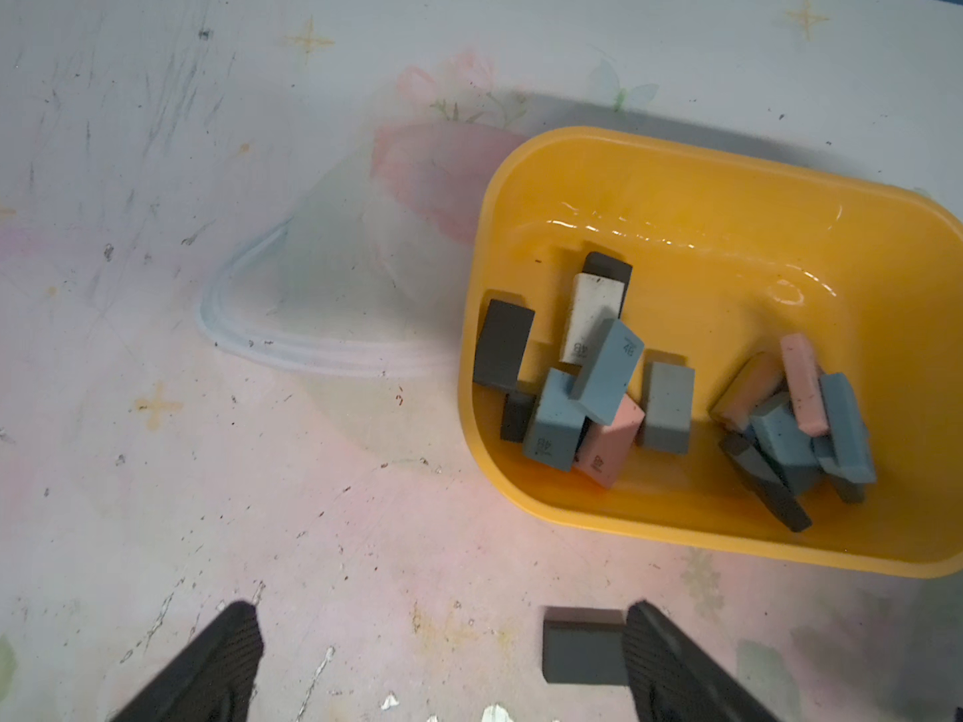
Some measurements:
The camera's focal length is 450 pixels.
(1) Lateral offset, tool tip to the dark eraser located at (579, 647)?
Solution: 66mm to the right
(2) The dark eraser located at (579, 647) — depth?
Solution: about 223mm
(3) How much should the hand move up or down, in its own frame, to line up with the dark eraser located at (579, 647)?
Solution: 140mm down
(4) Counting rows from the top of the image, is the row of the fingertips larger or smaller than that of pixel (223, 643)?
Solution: smaller
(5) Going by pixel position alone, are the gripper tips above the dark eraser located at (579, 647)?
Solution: yes
